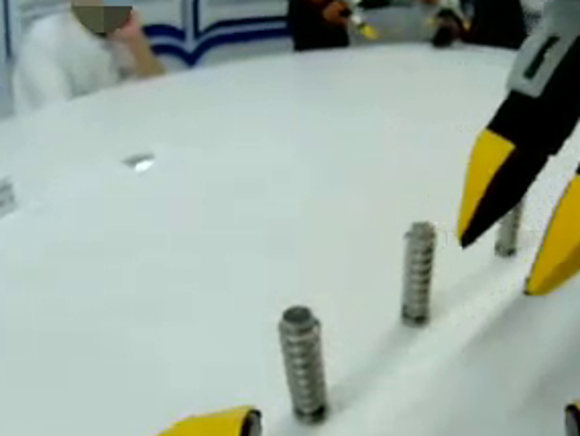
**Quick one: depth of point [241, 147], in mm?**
Roughly 486 millimetres.

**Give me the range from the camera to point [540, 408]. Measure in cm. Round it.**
Somewhere near 16 centimetres.

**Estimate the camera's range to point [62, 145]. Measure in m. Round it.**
0.56 metres or so.

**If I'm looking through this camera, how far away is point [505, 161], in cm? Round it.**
I'd say 15 centimetres.

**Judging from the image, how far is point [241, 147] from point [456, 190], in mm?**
It's about 246 millimetres.

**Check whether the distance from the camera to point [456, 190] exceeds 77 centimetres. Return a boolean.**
False

